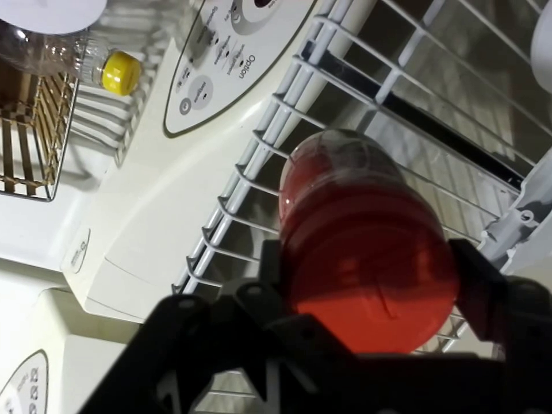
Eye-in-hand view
The spot at (521, 37) appears at a camera distance of 272 millimetres.
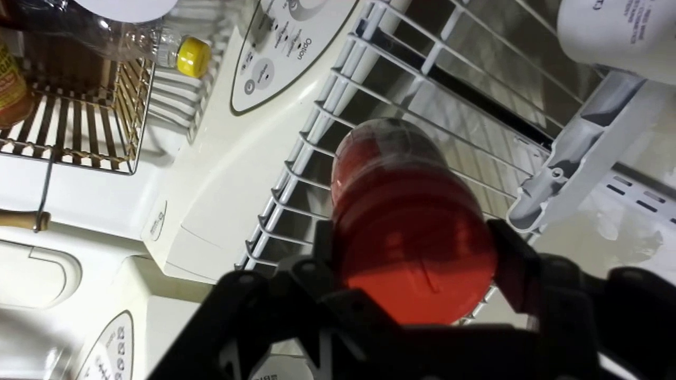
The spot at (423, 208) appears at a camera distance of 143 millimetres.
